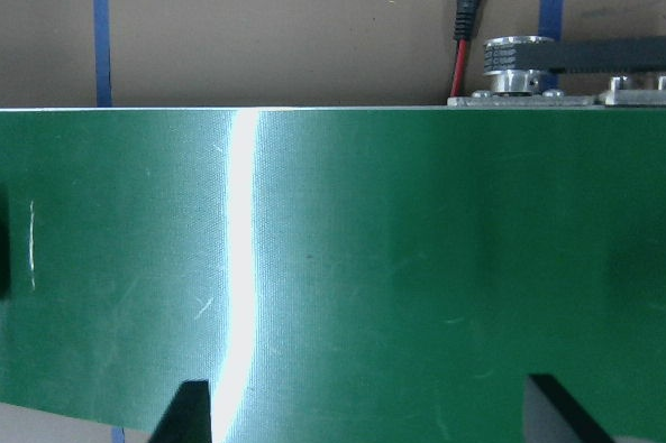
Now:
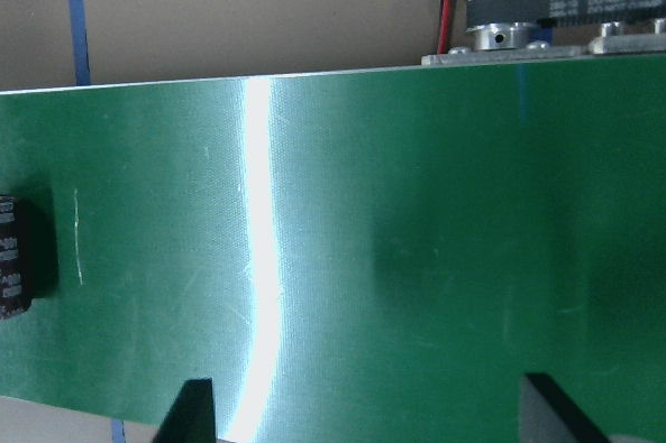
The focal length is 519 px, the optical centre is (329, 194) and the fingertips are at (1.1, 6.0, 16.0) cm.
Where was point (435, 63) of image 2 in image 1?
[460, 105]
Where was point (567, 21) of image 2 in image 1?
[576, 70]
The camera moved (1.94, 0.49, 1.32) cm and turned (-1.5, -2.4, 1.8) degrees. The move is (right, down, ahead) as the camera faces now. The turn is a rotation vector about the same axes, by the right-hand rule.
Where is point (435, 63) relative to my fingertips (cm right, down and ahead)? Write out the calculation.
In image 1: (460, 105)
Lens distortion: small
Without the rotation = (460, 105) rotated by (1.5, 2.4, -1.8) degrees = (481, 85)
Disparity in x = 481 - 435 = 46 px
Pixels from centre = 481 - 329 = 152 px
Depth = (focal length * move right - pixels from centre * move ahead) / disparity = (519 * 1.94 - 152 * 1.32) / 46 = (1006.86 - 200.64) / 46 = 806.22 / 46 = 17.5 cm
Right of the camera = (x - centre x) * depth / focal length = (435 - 329) * 17.5 / 519 = 3.6 cm
Down from the camera = (y - centre y) * depth / focal length = (63 - 194) * 17.5 / 519 = -4.4 cm
From the fingertips = (right, down, depth) - fingertips = (3.6, -4.4, 17.5) - (1.1, 6.0, 16.0) = (2.5, -10.4, 1.5) cm
Would the fingertips close on that exact spot? no
